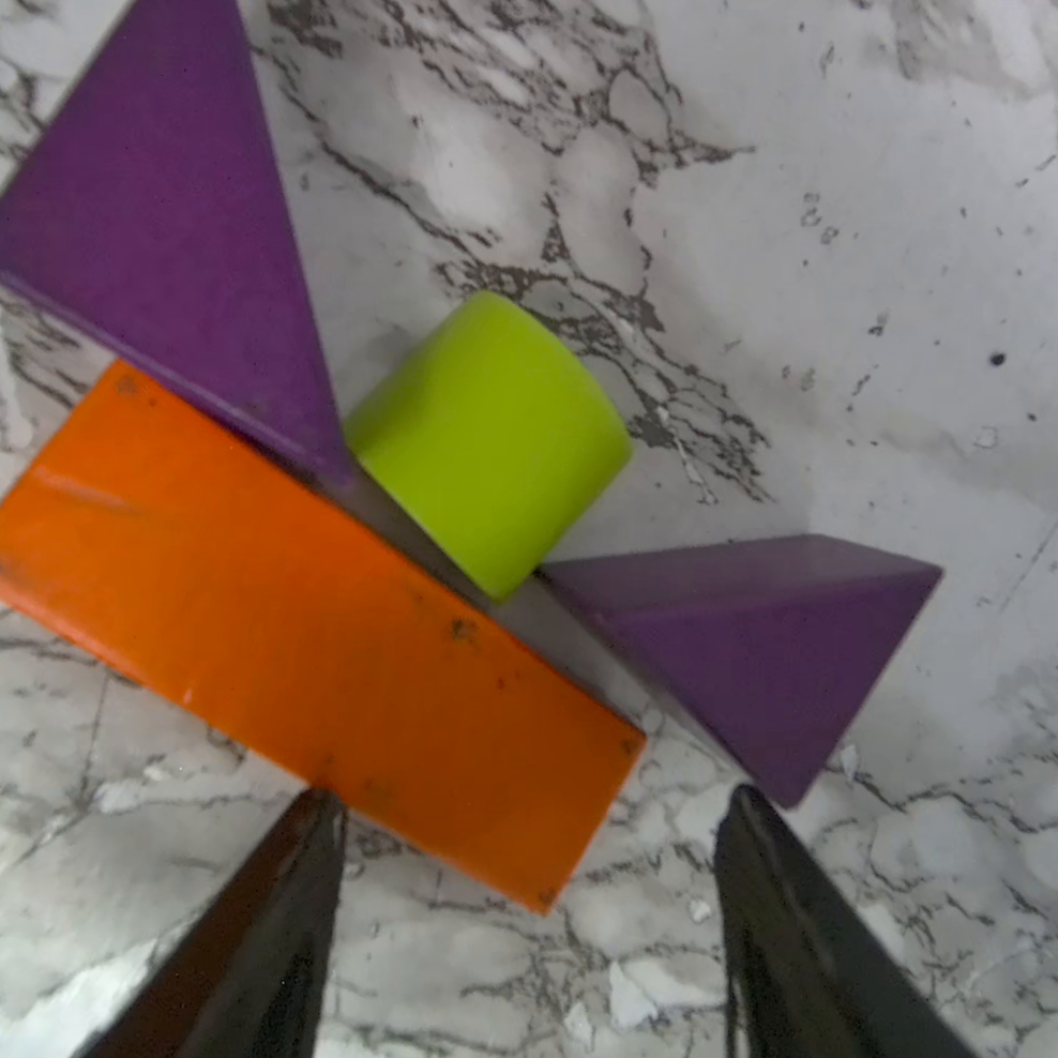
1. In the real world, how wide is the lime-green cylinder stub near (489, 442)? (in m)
about 0.030 meters
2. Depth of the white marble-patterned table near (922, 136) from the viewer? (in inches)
about 5.5 inches
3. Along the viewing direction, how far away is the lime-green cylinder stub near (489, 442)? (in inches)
about 3.8 inches
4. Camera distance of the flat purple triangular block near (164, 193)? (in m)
about 0.072 meters
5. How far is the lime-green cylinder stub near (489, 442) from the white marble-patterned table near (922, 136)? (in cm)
about 10.8 centimeters
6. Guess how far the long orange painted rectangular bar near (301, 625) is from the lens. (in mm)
about 90 millimeters
